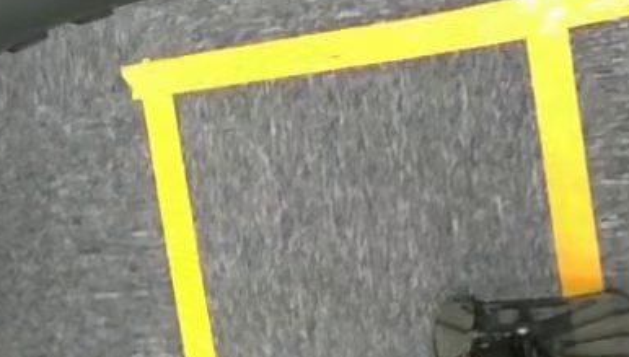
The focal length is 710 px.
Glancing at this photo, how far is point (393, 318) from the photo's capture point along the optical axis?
566 millimetres

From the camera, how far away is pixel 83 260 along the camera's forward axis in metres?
0.669

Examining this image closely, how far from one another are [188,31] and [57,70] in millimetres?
136

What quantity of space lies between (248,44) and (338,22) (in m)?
0.079

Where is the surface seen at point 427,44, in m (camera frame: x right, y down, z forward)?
(0.085, -0.100, 0.516)

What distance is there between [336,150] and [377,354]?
0.546ft

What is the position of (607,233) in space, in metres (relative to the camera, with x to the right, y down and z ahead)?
(0.211, 0.041, 0.491)

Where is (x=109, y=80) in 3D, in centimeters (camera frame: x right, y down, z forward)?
(-17.4, -8.6, 62.8)

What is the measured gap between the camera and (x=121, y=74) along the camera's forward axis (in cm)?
62.4

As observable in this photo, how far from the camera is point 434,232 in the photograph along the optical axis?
1.774ft

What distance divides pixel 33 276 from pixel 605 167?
51.6 centimetres

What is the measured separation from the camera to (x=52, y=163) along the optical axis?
666mm

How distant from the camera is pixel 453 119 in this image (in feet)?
1.702

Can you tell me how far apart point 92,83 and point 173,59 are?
8.4 cm

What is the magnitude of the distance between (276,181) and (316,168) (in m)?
0.038

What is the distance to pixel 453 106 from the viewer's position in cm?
51.7

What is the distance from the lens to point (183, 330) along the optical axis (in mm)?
647

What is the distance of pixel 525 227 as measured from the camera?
1.682 feet
